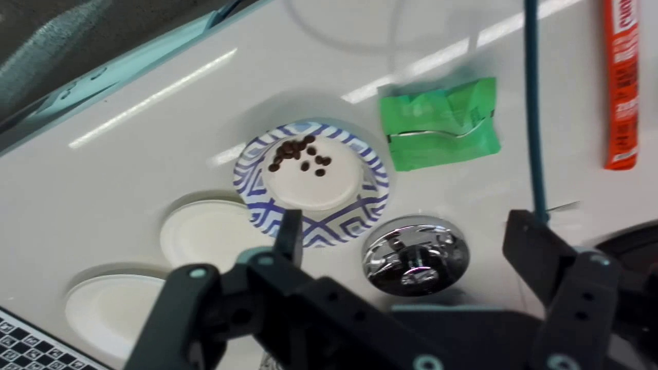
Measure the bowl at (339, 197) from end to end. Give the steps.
Actual span ≈ 13.9 cm
Opposite edges: (250, 213), (377, 154)
Apparent span = √((377 − 250)² + (213 − 154)²) = 140 px
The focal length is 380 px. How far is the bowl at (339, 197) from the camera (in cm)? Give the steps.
Distance from the camera = focal length × actual span / apparent span = 380 × 13.9 / 140 = 37.7 cm
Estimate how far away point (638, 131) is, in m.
0.356
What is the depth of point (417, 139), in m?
0.347
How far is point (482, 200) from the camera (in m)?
0.405
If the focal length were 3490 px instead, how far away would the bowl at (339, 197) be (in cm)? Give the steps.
Distance from the camera = focal length × actual span / apparent span = 3490 × 13.9 / 140 = 346.5 cm
